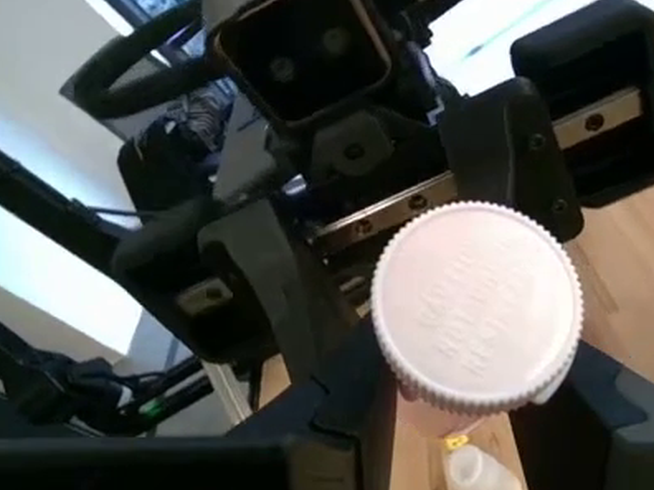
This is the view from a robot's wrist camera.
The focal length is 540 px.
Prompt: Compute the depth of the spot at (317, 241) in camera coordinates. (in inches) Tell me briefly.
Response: In camera coordinates, the spot at (317, 241) has a depth of 6.8 inches.

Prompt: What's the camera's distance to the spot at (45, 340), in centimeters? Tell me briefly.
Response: The distance from the camera to the spot at (45, 340) is 293.0 centimeters.

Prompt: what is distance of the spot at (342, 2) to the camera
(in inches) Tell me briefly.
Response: The distance from the camera to the spot at (342, 2) is 5.4 inches.

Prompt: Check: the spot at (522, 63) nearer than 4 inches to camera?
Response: No.

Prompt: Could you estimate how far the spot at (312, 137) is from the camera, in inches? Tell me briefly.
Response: Measured from the camera, the spot at (312, 137) is 6.3 inches away.

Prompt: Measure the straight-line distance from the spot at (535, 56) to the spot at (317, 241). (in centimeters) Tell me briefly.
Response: A string stretched from the spot at (535, 56) to the spot at (317, 241) would measure 8.7 centimeters.

